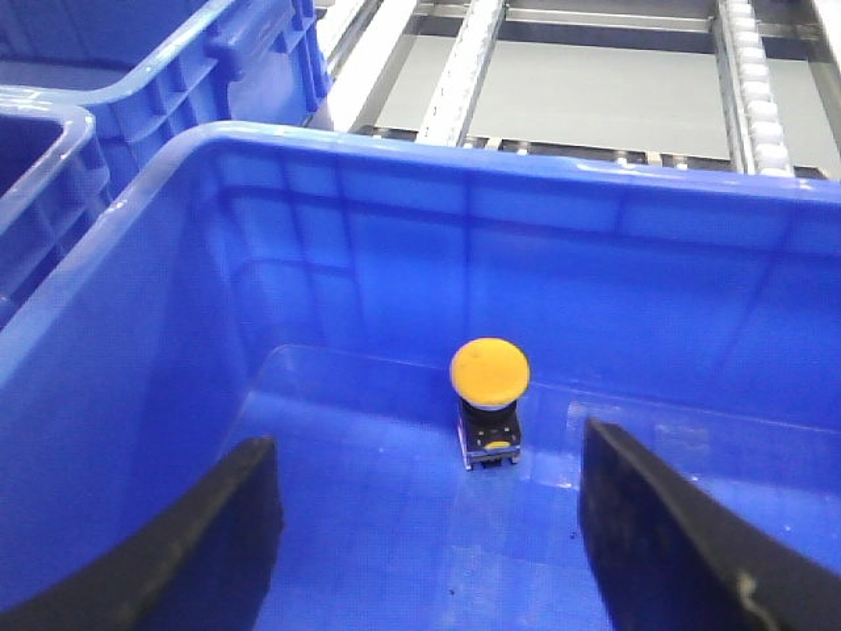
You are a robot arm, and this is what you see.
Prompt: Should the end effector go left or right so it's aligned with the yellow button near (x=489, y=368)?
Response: Right

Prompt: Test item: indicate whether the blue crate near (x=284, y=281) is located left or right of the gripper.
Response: Left

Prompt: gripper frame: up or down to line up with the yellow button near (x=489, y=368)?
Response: Down

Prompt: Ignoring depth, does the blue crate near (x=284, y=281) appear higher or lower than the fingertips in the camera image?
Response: Higher

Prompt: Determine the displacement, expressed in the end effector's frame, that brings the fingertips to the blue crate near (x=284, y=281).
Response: Left: 7.7 cm, then down: 4.6 cm, then forward: 24.7 cm

